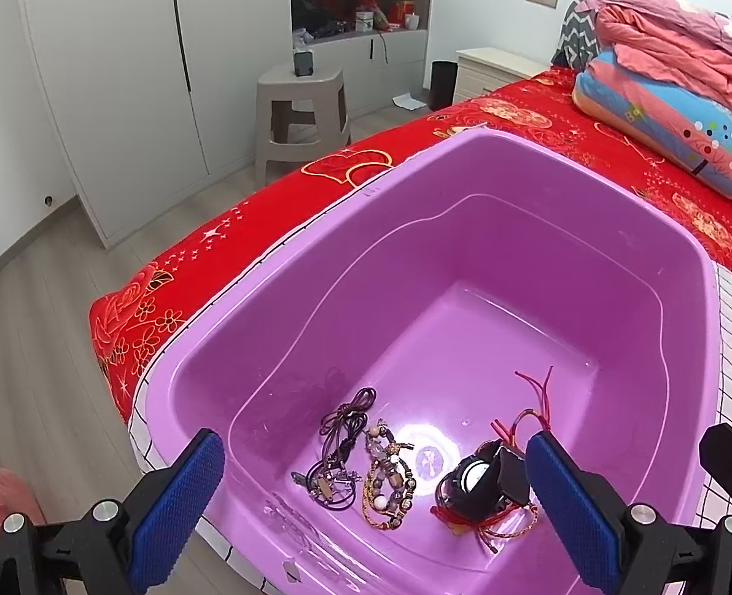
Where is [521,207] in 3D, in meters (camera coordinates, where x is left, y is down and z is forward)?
(-0.150, -0.090, 0.337)

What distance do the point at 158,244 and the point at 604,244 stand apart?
140.2 cm

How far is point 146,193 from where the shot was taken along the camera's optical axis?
126.6 cm

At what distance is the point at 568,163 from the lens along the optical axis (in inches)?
11.19

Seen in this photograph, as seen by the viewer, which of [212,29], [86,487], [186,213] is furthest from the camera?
[186,213]

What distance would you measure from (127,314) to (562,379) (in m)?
0.519

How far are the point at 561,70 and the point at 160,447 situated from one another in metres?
1.870

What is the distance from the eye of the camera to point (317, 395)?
28.9cm

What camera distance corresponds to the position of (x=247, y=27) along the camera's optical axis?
3.750ft

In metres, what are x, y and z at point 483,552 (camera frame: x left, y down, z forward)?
(-0.097, 0.209, 0.247)

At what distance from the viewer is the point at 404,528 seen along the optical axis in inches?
10.41

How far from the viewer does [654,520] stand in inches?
2.11

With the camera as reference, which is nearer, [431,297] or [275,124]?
[431,297]

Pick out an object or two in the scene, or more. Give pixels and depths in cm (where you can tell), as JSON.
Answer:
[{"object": "black cord necklace", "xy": [342, 439]}, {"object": "red floral cover", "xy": [265, 236], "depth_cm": 48.4}, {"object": "nightstand", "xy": [489, 67], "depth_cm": 147.5}, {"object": "black watch", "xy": [477, 482], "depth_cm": 24.6}, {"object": "beaded bracelet", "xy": [391, 485]}, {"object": "grey stool", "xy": [302, 113], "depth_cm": 136.1}]

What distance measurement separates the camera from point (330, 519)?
0.269 metres

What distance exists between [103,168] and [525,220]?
1.378 meters

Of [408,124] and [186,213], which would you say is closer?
[408,124]

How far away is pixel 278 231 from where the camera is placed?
49.0 centimetres
